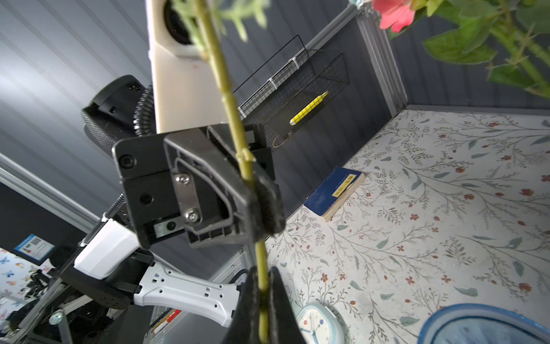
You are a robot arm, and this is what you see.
can see the blue book ... Yes
